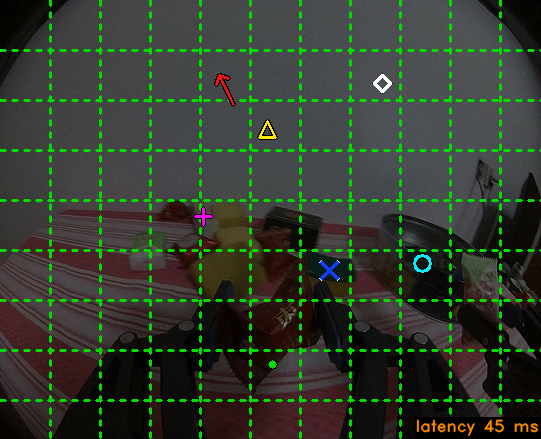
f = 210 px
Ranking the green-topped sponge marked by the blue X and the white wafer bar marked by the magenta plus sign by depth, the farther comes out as the white wafer bar.
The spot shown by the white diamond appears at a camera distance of 12.1 inches.
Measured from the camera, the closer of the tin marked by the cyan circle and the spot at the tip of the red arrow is the tin marked by the cyan circle.
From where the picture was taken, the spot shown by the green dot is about 3.6 inches away.
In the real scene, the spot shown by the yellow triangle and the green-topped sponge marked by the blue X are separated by 10.4 inches, point to point.
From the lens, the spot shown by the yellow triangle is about 13.7 inches away.
